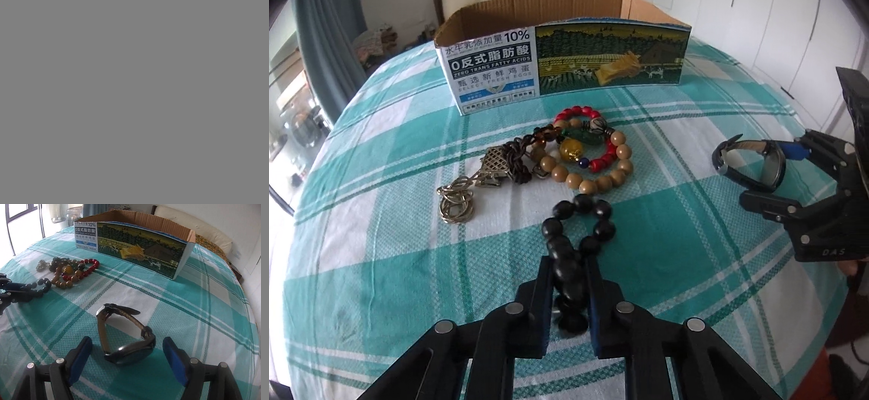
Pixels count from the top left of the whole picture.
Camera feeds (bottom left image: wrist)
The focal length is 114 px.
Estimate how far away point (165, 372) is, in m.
0.102
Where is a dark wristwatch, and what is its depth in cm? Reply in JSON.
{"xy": [128, 345], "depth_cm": 8.4}
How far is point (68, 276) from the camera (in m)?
0.170
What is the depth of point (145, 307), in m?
0.154
